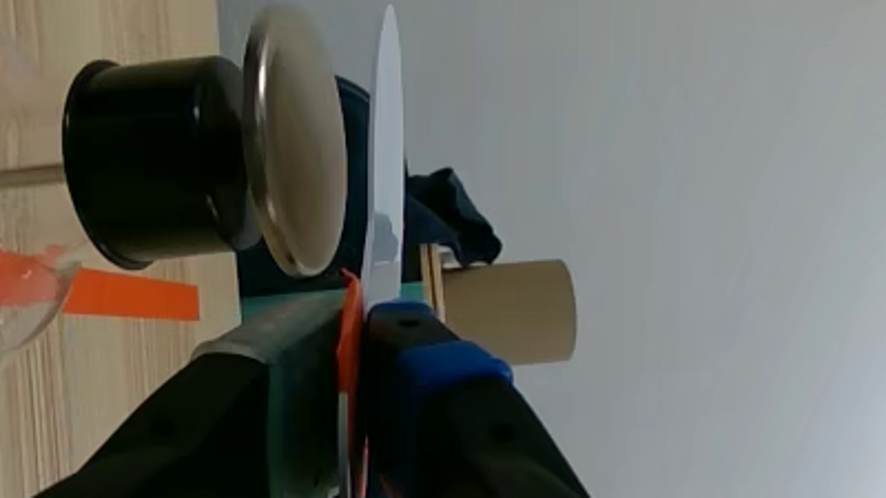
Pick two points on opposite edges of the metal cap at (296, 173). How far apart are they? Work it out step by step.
Actual size ≈ 4.7 cm
Edges: (285, 6), (304, 276)
Apparent size = √((304 − 285)² + (276 − 6)²) = 271 px
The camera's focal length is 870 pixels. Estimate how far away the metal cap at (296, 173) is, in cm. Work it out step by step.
Distance = focal length × actual size / apparent size = 870 × 4.7 / 271 = 15.1 cm
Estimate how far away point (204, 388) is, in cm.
9.3
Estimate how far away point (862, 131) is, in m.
1.04
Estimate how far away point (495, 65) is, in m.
1.01
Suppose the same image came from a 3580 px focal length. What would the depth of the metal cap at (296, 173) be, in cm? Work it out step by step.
Distance = focal length × actual size / apparent size = 3580 × 4.7 / 271 = 62.1 cm
